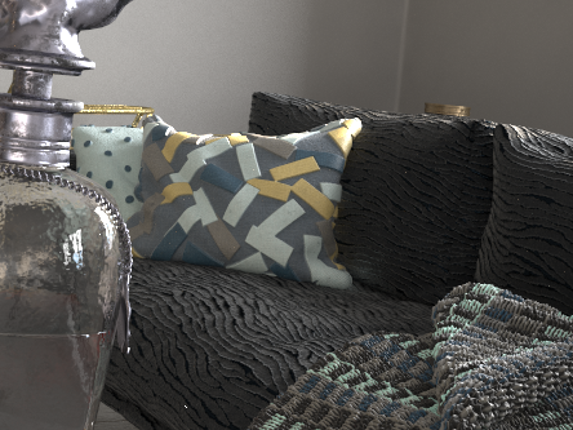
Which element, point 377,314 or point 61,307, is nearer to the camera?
point 61,307

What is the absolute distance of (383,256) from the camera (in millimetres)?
2401

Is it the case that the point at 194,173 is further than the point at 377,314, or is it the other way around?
the point at 194,173

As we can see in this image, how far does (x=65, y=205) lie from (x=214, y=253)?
173 centimetres

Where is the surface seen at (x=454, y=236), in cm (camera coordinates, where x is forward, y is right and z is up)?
(234, 33, -4)

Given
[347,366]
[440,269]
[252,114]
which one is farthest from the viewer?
[252,114]

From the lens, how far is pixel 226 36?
3.73 meters

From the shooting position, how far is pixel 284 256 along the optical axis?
2395 millimetres

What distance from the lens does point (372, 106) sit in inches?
162

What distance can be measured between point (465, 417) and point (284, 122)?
1.47 meters

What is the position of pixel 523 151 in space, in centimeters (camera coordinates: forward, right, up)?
(216, 44, 12)

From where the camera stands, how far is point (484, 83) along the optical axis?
3.79 m

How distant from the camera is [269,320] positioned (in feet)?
6.67

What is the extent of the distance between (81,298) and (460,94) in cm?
329

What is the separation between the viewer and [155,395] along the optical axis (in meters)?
1.97

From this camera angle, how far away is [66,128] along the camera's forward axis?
0.74m

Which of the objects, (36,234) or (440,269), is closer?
(36,234)

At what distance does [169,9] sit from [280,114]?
3.08 ft

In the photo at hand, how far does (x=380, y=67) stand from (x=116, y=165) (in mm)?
1635

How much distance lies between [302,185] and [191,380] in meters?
0.65

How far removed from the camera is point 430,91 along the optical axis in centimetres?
401

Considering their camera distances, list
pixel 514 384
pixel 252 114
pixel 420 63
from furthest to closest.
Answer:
pixel 420 63
pixel 252 114
pixel 514 384

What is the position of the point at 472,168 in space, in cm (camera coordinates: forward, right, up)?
(232, 37, 10)
